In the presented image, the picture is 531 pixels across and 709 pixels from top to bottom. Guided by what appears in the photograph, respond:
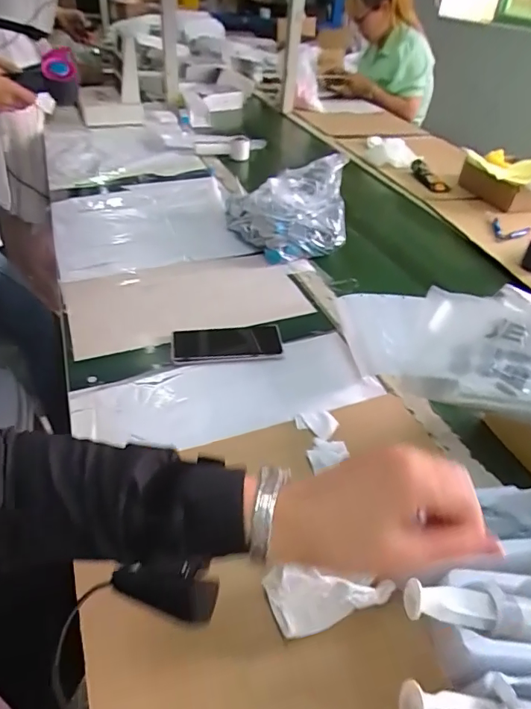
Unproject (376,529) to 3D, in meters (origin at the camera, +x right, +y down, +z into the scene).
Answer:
(0.064, 0.101, 0.272)

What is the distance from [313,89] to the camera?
1.839 meters

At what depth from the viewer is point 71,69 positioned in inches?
33.73

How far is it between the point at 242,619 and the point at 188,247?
71.9 cm

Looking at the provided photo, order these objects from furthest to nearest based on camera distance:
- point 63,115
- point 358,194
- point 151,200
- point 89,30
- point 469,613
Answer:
point 89,30, point 63,115, point 358,194, point 151,200, point 469,613

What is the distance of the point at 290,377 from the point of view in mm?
667

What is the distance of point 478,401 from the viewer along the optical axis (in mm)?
511

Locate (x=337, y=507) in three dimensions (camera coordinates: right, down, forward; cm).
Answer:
(4.3, 9.1, 28.0)

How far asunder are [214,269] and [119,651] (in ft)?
2.092

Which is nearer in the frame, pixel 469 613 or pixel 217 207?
pixel 469 613

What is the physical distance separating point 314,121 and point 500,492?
176.0 cm

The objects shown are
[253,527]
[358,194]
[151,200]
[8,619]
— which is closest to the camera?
[253,527]

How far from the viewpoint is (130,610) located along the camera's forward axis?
0.380 m

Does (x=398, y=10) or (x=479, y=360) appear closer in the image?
(x=479, y=360)

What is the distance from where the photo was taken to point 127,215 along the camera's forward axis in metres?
1.013

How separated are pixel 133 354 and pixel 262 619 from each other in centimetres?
39.9

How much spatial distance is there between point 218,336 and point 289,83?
1.434 m

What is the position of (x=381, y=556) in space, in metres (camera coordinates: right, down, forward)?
(0.067, 0.117, 0.273)

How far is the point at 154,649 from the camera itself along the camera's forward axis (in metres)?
0.374

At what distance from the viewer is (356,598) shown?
0.394m

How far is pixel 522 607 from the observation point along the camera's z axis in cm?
37.2

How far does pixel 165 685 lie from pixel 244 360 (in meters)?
0.397

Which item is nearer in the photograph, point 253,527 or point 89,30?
point 253,527
